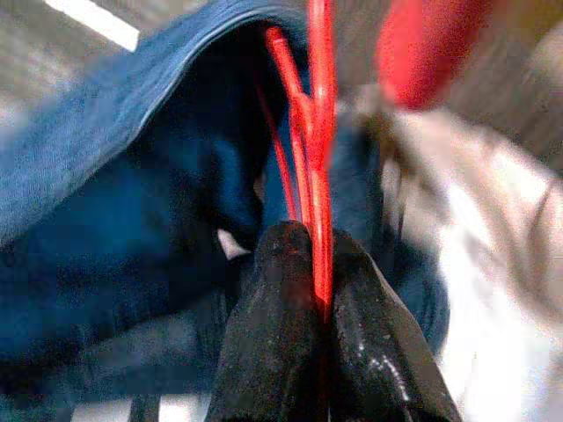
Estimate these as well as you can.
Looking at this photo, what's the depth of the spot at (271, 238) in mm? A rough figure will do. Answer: About 77 millimeters.
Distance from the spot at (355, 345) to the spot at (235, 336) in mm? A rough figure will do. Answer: About 20 millimeters.
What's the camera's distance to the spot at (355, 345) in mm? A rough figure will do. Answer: About 59 millimeters.
